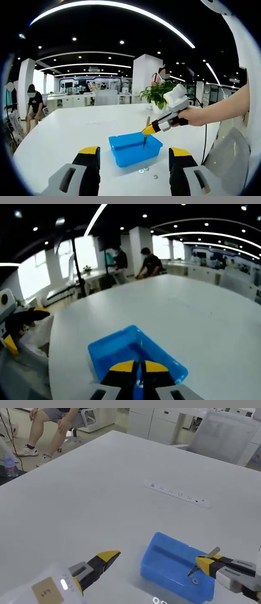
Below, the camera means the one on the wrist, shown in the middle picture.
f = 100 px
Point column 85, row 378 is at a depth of 16.0 cm.
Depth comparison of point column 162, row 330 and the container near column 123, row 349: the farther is point column 162, row 330.
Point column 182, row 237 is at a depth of 432.9 cm.
